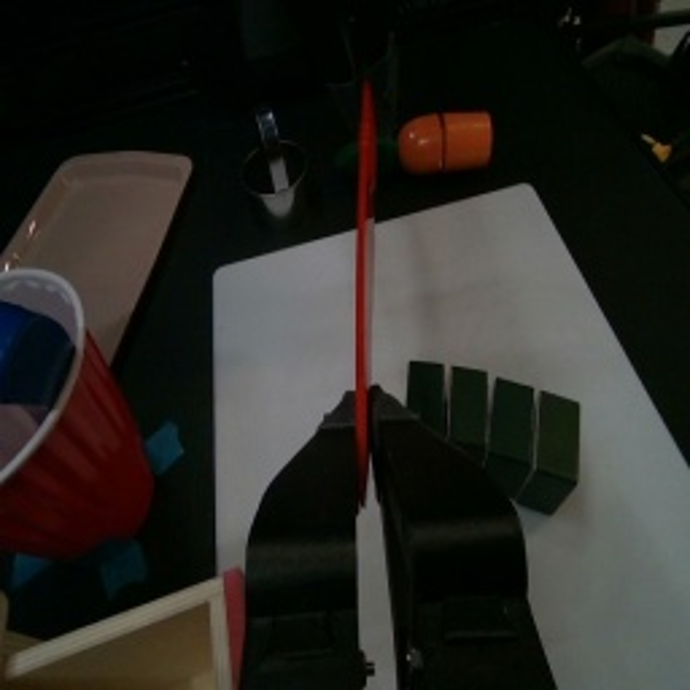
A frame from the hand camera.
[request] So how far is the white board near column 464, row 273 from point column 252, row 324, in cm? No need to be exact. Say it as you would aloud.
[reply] Seventeen centimetres.
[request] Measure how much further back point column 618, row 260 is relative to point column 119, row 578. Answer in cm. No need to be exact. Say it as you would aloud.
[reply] Seven centimetres.
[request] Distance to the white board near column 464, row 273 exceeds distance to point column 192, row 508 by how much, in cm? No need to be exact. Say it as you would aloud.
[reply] Six centimetres.
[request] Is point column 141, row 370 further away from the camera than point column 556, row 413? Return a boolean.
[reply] True
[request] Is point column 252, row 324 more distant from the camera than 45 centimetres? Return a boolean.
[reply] False
